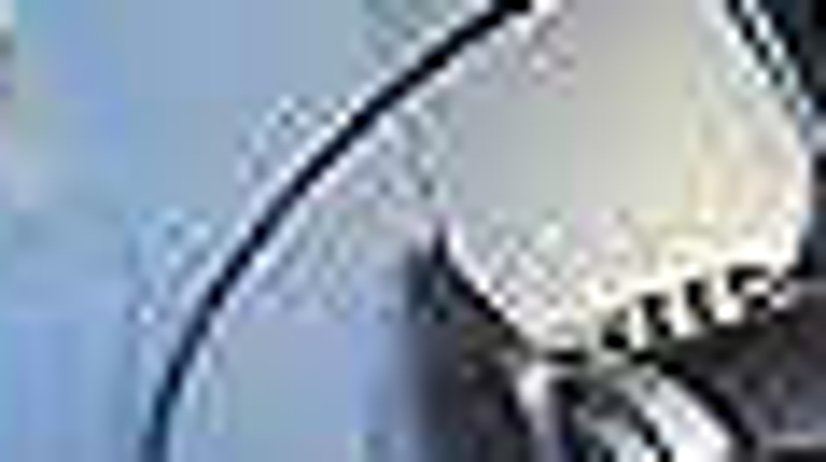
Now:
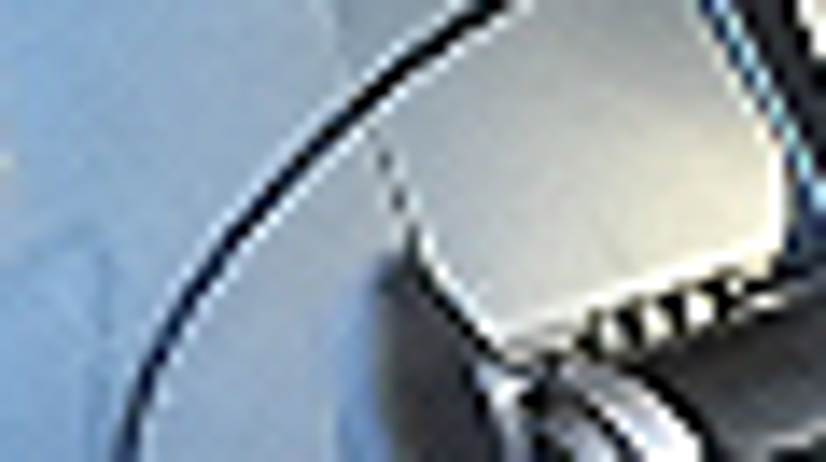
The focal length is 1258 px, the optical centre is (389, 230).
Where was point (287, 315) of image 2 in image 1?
[315, 306]
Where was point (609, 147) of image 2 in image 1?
[635, 142]
